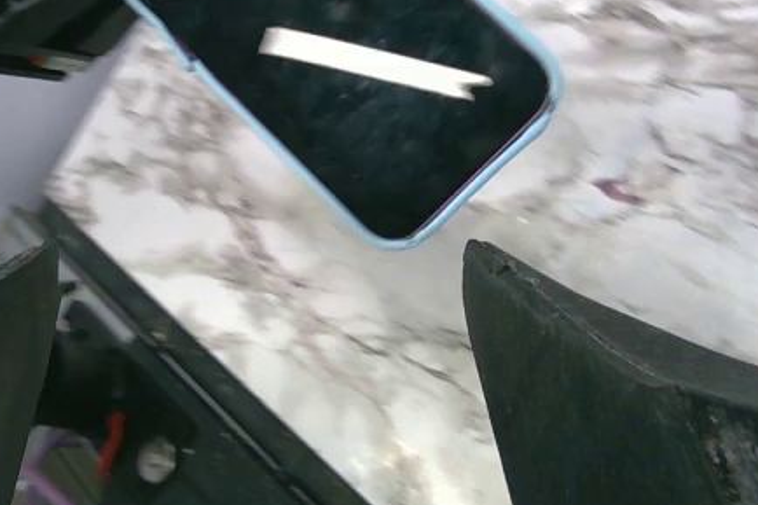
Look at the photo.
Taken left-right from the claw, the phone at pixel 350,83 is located 25 millimetres right.
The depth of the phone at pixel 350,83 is 201 millimetres.
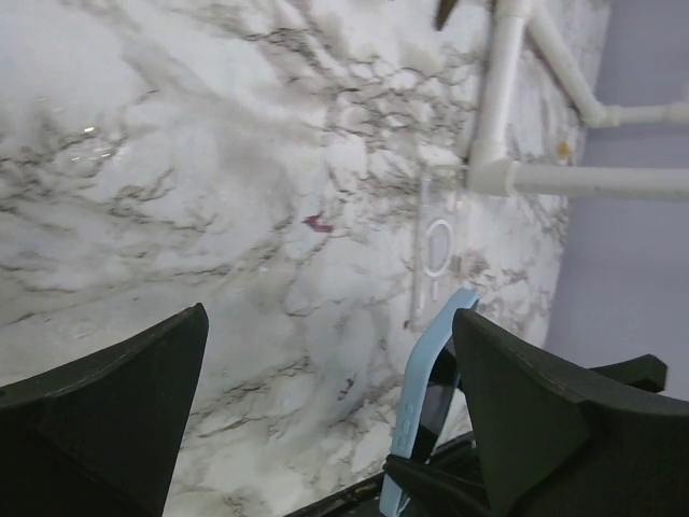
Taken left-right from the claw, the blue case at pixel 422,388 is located 42 millimetres right.
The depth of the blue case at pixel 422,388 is 198 millimetres.
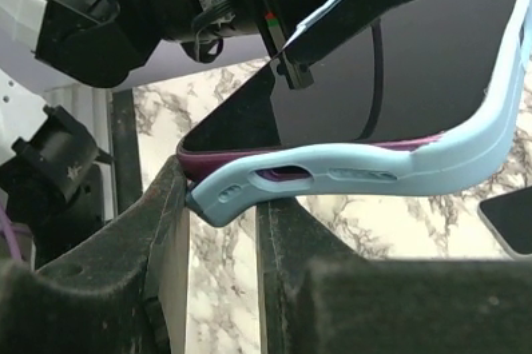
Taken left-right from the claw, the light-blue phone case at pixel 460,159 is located 44 millimetres right.
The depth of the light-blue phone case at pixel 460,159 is 96 millimetres.
